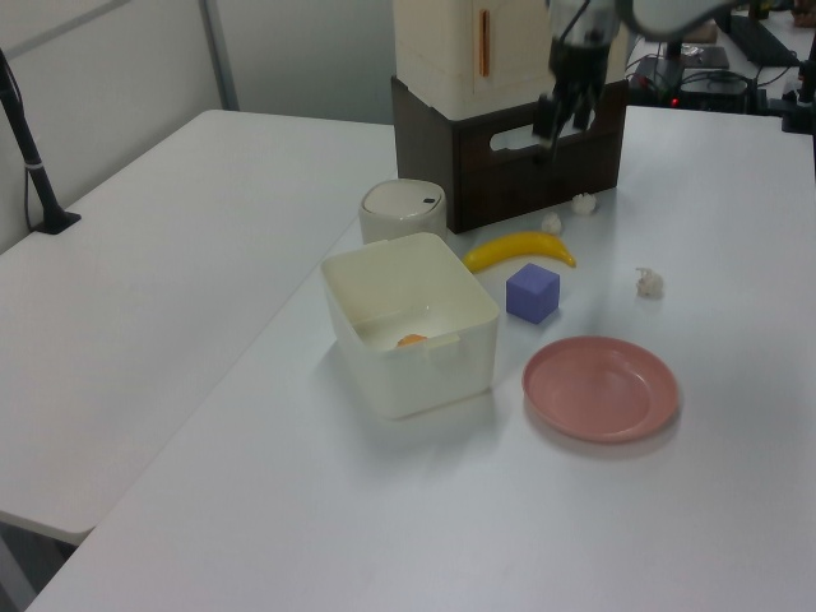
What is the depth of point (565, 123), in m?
1.04
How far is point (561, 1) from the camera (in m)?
0.94
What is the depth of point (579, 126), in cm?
112.9
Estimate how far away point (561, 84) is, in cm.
100.9
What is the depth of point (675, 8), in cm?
80.7
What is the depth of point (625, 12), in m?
0.84
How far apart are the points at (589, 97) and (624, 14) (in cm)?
22.0
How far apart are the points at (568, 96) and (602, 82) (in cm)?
10.1
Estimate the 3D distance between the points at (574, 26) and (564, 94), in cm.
9.6
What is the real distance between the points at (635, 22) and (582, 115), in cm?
28.1
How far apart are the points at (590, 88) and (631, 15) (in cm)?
21.2
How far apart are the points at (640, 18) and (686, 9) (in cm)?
4.6
